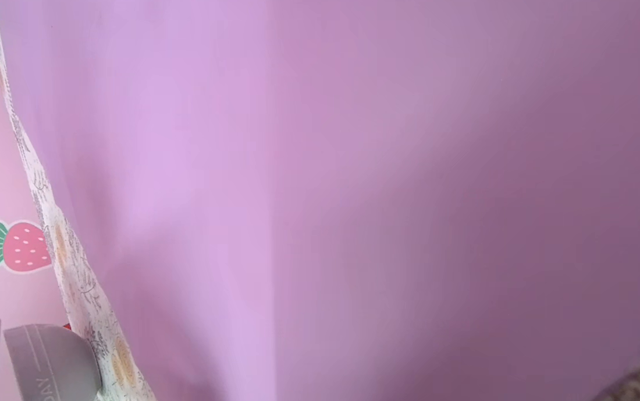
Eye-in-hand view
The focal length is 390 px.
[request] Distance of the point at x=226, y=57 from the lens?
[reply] Roughly 9.6 cm from the viewpoint.
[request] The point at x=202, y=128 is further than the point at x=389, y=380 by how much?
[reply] The point at x=202, y=128 sits 2.7 cm further back.
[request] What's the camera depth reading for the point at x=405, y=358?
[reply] Somewhere near 8.0 cm.
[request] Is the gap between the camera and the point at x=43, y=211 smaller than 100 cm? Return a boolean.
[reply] true
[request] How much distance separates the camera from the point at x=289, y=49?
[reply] Around 8.2 cm.
